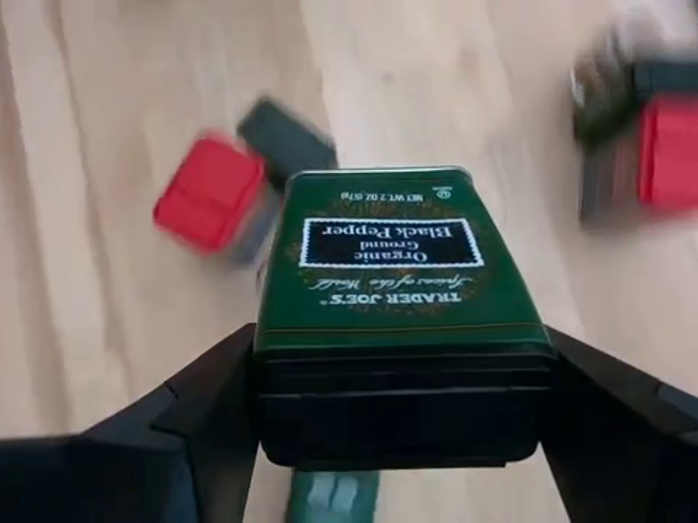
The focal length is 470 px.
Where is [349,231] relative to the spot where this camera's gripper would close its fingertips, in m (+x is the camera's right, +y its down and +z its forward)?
(-0.011, -0.026, 0.002)

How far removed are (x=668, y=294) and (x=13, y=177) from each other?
496 mm

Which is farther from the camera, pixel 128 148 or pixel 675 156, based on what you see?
pixel 128 148

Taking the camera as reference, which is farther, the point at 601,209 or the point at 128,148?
the point at 128,148

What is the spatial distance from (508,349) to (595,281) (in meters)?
0.30

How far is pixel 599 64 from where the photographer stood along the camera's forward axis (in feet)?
1.07

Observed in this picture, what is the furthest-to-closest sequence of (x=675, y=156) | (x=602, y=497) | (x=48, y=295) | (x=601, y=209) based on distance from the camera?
(x=48, y=295) > (x=601, y=209) > (x=675, y=156) > (x=602, y=497)

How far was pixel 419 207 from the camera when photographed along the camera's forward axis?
0.12 metres

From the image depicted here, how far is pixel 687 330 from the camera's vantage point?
1.102ft

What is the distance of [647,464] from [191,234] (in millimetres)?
246

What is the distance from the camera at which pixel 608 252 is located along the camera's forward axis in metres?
0.34

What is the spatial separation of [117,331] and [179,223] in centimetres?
12.7

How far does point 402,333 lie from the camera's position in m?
0.08

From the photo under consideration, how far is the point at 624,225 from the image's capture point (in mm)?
305

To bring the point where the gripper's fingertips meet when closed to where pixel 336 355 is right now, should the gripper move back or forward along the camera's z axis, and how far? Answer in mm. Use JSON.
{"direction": "back", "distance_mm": 28}

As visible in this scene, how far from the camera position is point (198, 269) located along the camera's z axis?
1.139ft

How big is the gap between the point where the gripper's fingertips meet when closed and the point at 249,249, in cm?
23.3

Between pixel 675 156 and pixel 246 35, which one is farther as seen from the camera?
pixel 246 35

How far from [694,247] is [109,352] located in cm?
43.5

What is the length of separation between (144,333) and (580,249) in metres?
0.33

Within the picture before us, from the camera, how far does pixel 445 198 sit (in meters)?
0.12

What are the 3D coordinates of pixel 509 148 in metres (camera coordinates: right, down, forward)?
(0.121, -0.085, 0.354)

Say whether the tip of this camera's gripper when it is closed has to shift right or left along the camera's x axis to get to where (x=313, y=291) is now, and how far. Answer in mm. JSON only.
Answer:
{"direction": "left", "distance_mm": 18}

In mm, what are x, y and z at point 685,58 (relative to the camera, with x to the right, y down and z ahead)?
(198, -120, 275)

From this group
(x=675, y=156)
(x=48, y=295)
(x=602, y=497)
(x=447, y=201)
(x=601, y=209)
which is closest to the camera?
(x=602, y=497)

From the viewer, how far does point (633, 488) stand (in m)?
0.07

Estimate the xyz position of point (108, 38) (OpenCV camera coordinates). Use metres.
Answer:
(-0.189, -0.175, 0.368)
